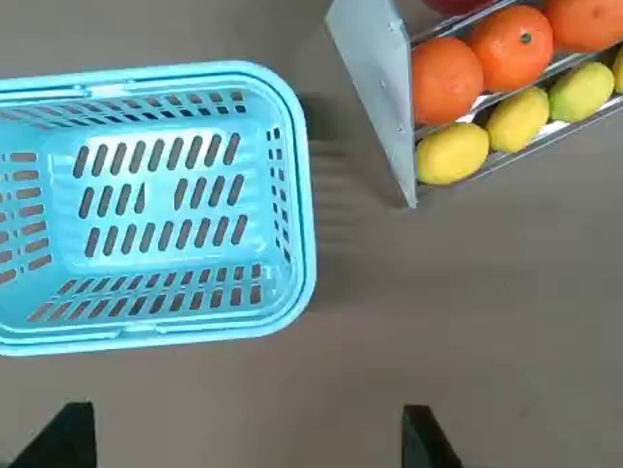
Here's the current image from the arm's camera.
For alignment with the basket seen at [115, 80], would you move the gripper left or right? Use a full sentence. In the photo, the basket seen at [115, 80] is found to the left of the gripper.
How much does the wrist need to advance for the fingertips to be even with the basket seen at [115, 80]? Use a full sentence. Only counting the approach direction, the basket seen at [115, 80] is forward of the fingertip plane by 11.2 inches.
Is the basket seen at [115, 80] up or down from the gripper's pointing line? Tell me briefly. It's up in the gripper's frame.
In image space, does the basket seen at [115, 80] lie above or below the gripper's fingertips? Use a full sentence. The basket seen at [115, 80] appears above the gripper's fingertips in the camera image.
